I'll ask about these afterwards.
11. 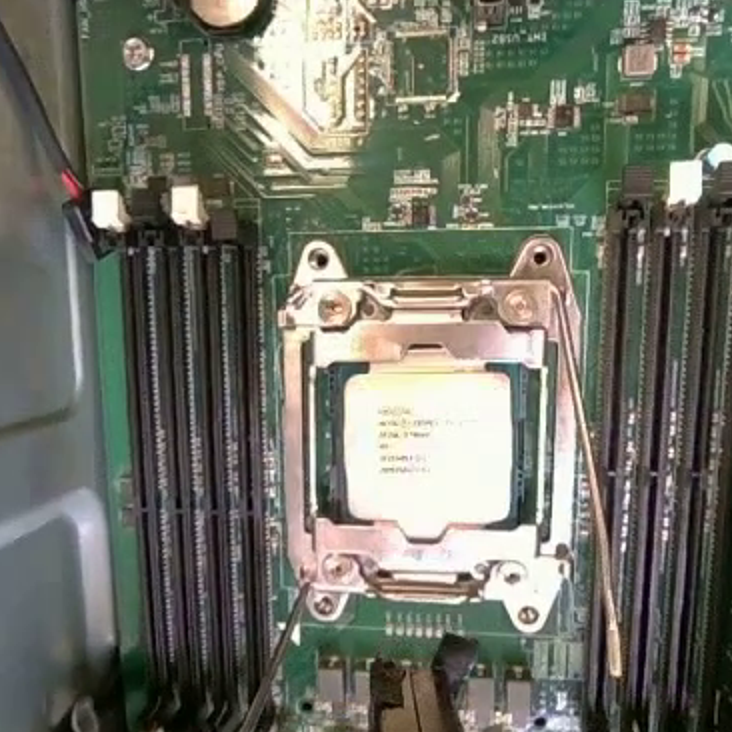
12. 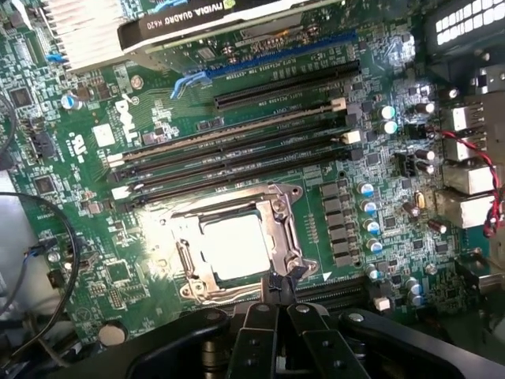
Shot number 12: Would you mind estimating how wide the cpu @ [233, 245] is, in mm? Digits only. 43
